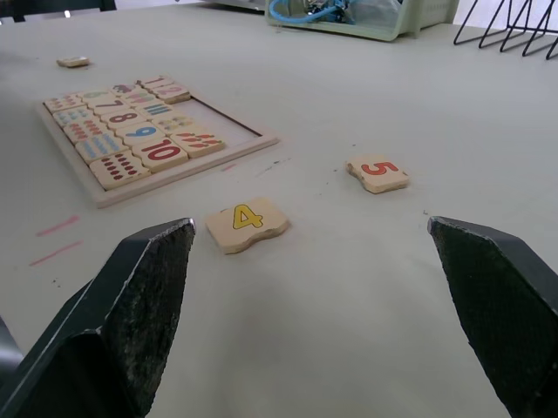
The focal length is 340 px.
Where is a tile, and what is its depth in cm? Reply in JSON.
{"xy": [255, 221], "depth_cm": 17.0}
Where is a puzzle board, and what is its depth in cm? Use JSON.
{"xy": [103, 145], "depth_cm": 23.6}
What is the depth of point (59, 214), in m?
0.185
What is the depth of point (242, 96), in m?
0.328
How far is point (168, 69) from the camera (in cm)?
40.1
